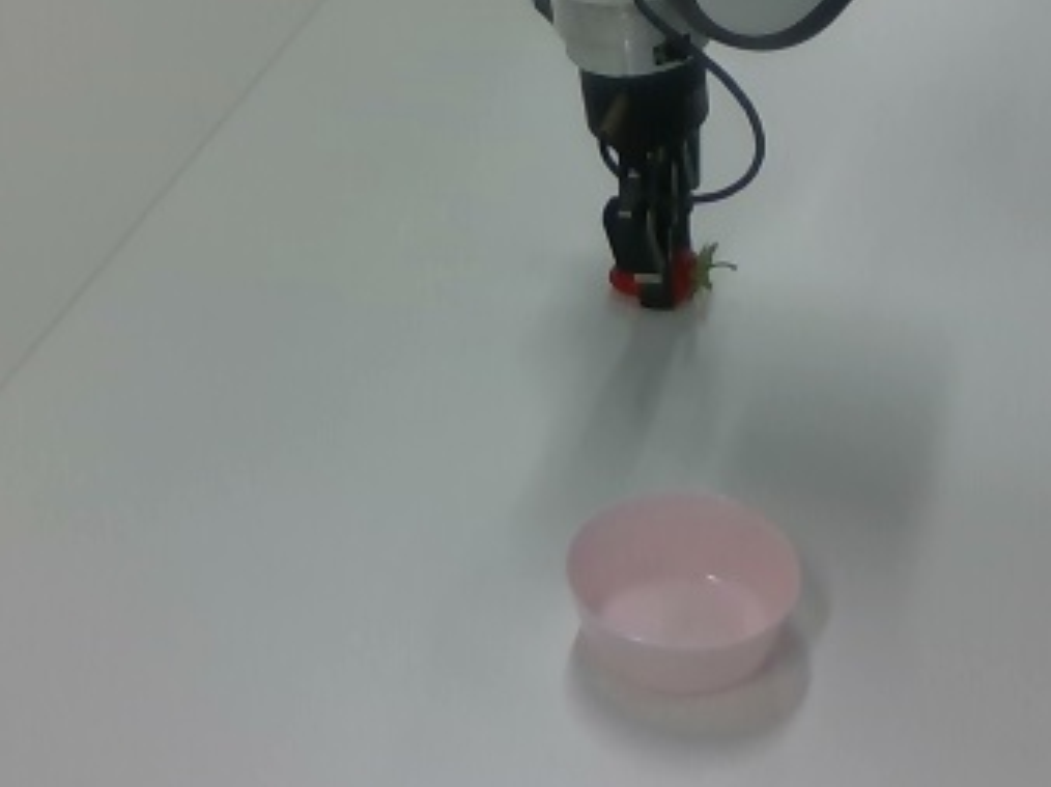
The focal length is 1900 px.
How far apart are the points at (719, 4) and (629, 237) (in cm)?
22.0
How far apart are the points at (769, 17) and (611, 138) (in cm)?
19.7
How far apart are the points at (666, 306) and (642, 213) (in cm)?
10.3
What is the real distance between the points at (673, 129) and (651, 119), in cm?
1.6
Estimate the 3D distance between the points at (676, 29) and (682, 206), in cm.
17.4
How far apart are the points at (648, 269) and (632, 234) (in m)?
0.033
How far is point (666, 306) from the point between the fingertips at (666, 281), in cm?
3.1
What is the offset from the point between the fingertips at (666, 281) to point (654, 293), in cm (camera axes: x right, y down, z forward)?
-1.4, 0.9, -3.8
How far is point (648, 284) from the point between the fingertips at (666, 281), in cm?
4.4
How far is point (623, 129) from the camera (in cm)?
112.5
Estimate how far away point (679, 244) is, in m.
1.241
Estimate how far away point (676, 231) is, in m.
1.236
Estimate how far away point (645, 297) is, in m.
1.198
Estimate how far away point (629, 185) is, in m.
1.140
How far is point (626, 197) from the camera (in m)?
1.134
